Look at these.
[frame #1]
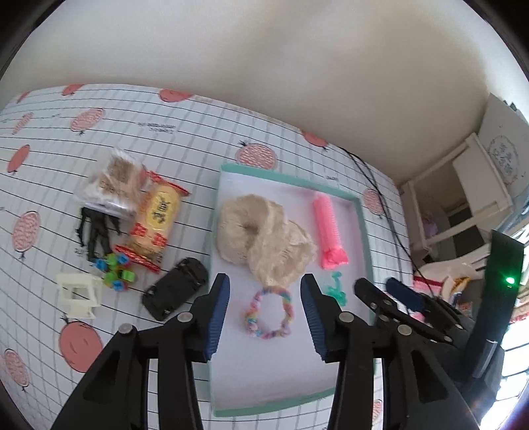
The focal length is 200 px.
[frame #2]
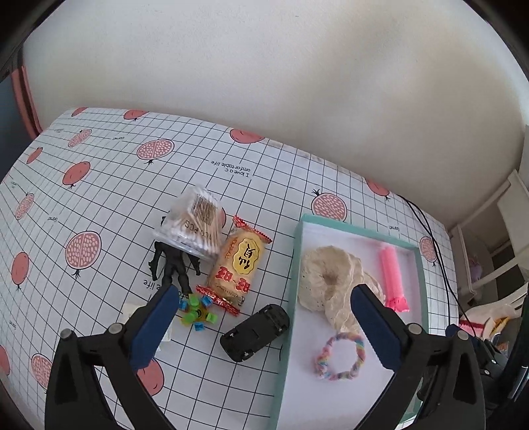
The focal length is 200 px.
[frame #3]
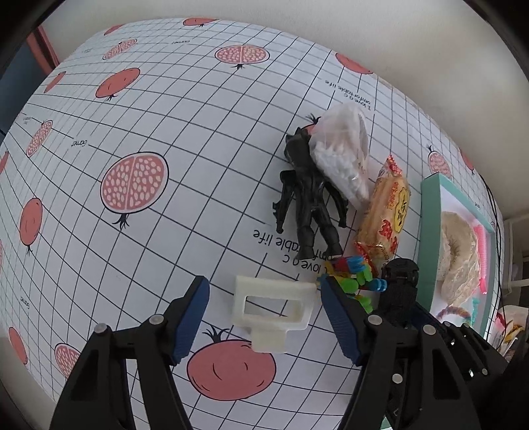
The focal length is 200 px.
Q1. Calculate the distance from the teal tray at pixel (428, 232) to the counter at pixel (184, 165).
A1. 0.246 meters

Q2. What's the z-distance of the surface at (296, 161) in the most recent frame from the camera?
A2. 0.144 meters

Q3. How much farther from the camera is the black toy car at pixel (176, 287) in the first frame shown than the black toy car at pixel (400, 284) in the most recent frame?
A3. 0.040 meters

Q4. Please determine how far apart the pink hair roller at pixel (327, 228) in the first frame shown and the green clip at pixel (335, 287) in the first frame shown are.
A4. 0.086 meters

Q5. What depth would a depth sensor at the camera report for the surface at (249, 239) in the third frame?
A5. 0.151 meters

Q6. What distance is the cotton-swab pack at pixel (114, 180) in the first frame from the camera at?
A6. 0.167 meters

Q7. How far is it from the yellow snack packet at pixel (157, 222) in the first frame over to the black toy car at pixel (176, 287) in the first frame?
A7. 0.070 meters

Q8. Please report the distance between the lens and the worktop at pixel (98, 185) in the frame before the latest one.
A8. 0.251 meters

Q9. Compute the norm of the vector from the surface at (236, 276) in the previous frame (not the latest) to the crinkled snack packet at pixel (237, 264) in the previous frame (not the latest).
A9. 0.012 meters

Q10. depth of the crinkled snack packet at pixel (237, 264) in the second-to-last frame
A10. 0.208 meters

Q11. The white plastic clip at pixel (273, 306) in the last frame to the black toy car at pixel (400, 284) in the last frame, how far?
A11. 0.108 meters

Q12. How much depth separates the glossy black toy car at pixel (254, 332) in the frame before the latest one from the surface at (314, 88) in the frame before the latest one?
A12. 0.135 meters

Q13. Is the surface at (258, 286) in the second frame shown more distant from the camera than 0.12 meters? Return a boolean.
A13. true

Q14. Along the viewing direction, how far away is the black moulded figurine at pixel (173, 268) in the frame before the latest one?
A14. 0.203 meters

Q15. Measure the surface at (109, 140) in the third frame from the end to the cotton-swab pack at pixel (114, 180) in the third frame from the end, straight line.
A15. 0.125 meters

